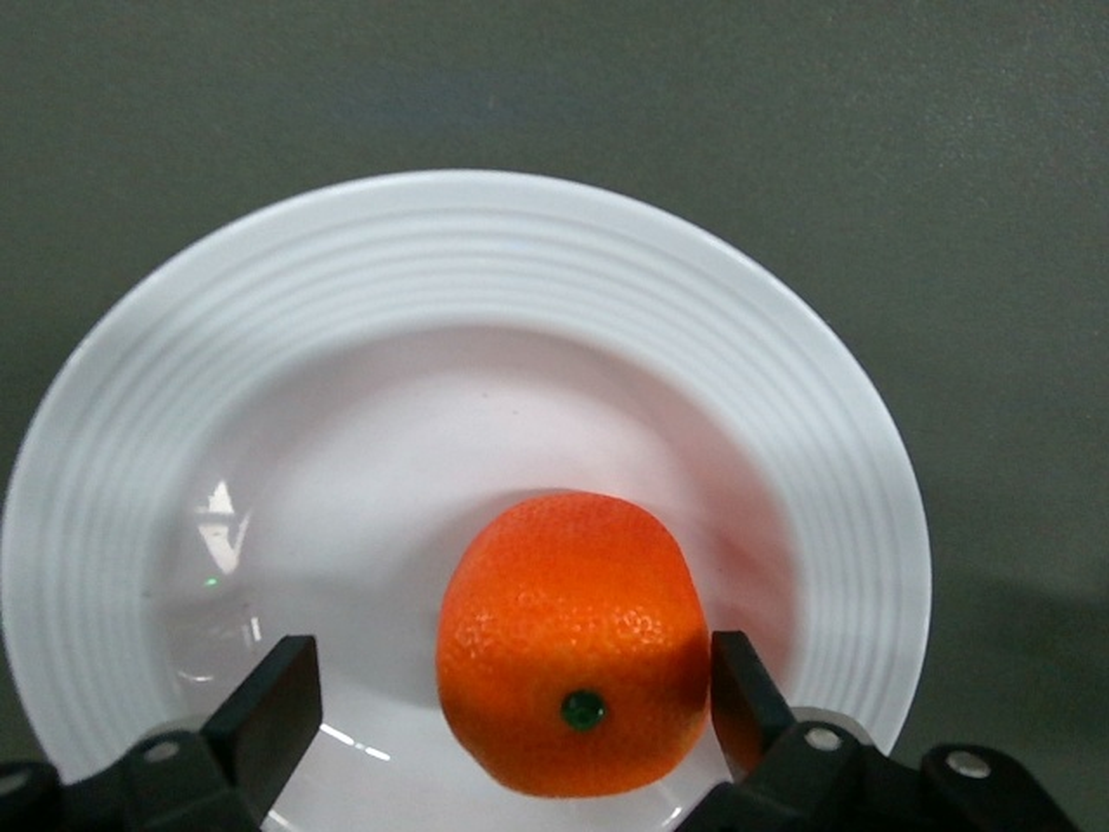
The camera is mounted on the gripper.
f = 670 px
the orange at pixel (572,668) depth estimate:
132 millimetres
estimated width of the orange at pixel (572,668):
59 millimetres
the pale plate at pixel (484,259) z distance from camera:
150 millimetres
distance between the pale plate at pixel (484,259) and the orange at pixel (572,668):
89 millimetres
